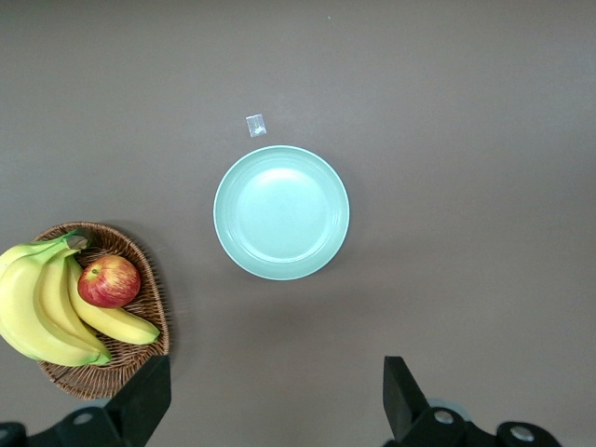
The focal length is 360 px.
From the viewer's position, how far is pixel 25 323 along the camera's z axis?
451 millimetres

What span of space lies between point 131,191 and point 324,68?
13.46 inches

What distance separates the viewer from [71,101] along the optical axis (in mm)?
529

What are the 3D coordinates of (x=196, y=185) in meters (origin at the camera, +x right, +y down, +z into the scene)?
(-0.157, -0.063, 0.545)

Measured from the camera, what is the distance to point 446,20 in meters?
0.52

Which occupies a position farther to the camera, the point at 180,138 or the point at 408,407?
the point at 180,138

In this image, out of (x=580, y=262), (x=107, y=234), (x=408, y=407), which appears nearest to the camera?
(x=408, y=407)

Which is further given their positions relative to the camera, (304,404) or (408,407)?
(304,404)

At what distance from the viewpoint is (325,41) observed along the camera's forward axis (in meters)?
0.52

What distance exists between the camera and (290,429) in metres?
0.59

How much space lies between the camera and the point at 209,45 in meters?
0.52

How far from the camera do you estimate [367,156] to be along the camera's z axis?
0.54m

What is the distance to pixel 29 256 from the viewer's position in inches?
18.02

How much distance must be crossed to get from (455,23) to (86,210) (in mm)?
618

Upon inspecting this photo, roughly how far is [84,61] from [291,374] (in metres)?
0.57

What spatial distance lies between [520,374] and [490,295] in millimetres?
145

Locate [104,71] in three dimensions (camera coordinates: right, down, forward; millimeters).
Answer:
(-288, -229, 525)
